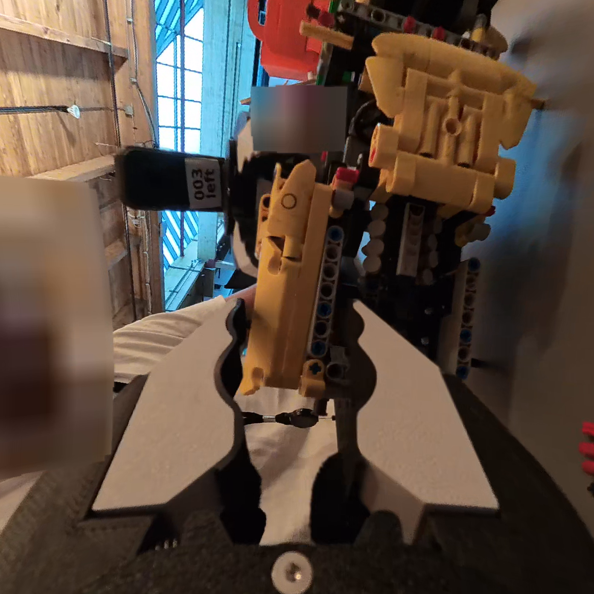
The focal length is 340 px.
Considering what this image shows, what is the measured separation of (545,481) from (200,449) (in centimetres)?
6.8

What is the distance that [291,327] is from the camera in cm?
13.8

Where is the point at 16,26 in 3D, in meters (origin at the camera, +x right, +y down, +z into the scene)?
(-2.244, -2.111, 3.051)

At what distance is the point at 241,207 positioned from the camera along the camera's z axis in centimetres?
27.5

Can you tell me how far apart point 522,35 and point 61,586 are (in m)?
0.300

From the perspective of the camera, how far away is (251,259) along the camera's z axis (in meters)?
0.212

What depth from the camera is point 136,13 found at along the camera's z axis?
15.479ft

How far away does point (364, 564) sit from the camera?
0.150 ft

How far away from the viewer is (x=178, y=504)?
0.194 feet

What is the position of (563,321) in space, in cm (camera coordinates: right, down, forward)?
(10.4, 1.1, 13.3)

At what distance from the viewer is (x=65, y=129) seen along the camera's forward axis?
167.49 inches

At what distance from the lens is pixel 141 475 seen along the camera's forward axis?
64 millimetres

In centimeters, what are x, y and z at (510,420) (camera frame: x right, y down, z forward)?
(9.5, 5.6, 14.7)

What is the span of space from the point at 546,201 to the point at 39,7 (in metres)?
5.138

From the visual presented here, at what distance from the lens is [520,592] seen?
0.046 meters

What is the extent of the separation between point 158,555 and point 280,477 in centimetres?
37.4
